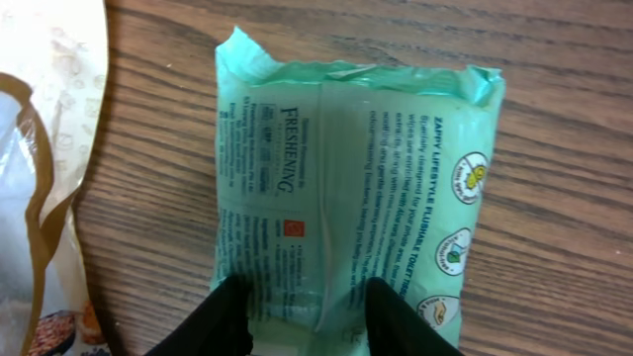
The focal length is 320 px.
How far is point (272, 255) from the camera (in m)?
0.084
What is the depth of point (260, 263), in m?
0.085
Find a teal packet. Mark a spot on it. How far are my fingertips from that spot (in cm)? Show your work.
Where the fingertips would meet: pixel (313, 294), depth ≈ 9.5 cm
Teal packet: pixel (354, 142), depth ≈ 7.4 cm
Forward = object depth − fingertip depth = 7.4 − 9.5 = -2.1 cm
Right of the fingertips ≈ 1.0 cm
Down from the fingertips ≈ -4.3 cm
Total distance = √(forward² + right² + down²) = √((-2.1)² + 1.0² + (-4.3)²) = 4.9 cm
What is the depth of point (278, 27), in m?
0.106
